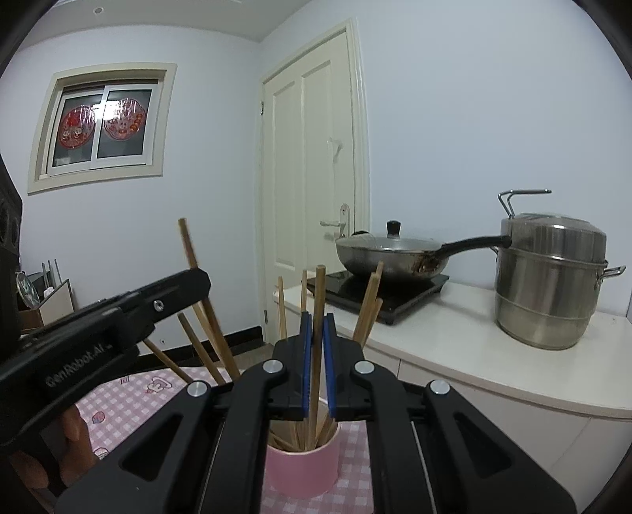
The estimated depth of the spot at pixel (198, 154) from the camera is 1.381 meters.
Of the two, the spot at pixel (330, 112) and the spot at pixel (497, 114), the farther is the spot at pixel (330, 112).
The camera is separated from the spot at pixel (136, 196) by 1.177 meters.
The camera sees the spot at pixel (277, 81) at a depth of 1.344 meters.
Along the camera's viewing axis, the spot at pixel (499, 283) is 0.398 meters out.
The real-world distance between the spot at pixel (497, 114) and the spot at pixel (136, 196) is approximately 1.797 meters.
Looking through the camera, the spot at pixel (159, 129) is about 1.178 meters away.
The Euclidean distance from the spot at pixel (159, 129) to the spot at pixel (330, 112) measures 1.086 meters.
